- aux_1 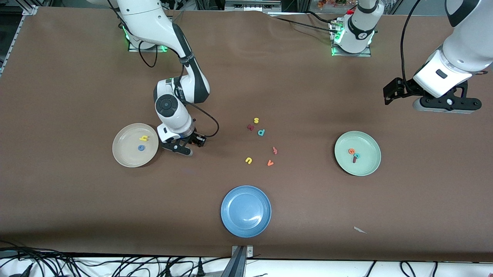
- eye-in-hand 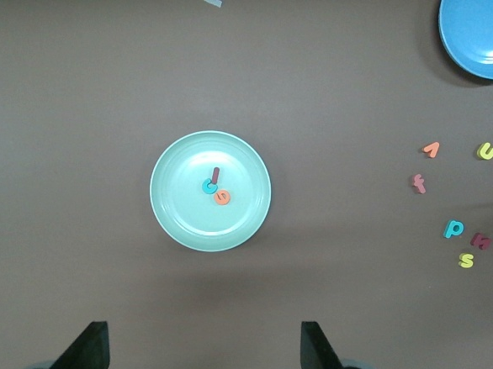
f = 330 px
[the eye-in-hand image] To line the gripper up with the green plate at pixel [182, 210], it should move 2.6 inches left and 0.8 inches up.
